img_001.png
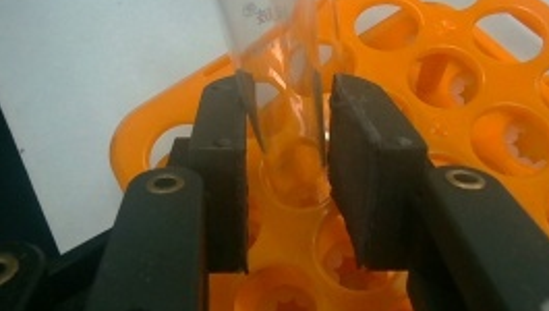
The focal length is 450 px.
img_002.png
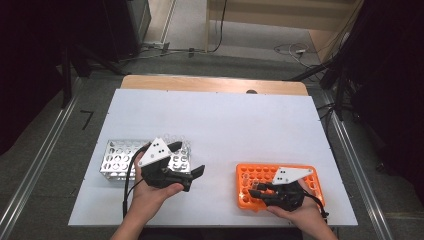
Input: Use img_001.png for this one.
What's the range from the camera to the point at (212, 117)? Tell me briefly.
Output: Roughly 0.085 m.
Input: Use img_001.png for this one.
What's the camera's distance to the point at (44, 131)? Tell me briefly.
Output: Looks like 0.182 m.
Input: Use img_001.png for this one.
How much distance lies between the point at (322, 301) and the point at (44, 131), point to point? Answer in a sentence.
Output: It's about 0.140 m.
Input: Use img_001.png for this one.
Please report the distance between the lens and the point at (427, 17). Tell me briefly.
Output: Roughly 0.125 m.
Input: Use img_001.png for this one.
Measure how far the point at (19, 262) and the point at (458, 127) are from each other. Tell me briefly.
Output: Just about 0.097 m.
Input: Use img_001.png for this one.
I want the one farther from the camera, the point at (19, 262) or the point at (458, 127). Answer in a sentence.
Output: It's the point at (458, 127).
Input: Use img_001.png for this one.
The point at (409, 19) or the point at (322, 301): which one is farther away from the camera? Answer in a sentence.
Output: The farther one is the point at (409, 19).
